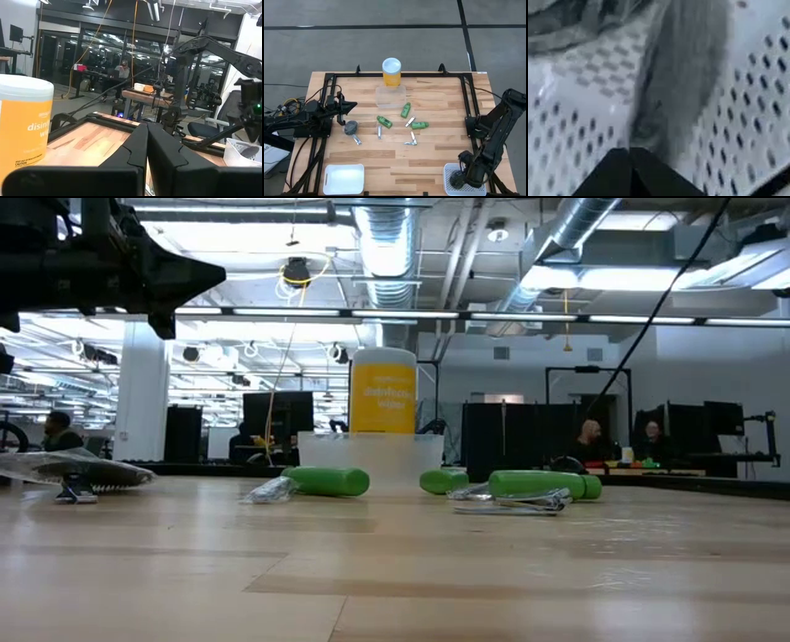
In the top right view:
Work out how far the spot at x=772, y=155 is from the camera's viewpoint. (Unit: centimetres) 17.9 cm.
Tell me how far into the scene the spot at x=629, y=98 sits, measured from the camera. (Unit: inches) 8.8 in.
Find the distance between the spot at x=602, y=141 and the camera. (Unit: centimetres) 21.7 cm.
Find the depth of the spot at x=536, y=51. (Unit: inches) 8.0 in.
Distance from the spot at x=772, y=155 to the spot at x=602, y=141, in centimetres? 8.2 cm.
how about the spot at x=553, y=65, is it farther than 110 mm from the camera Yes.
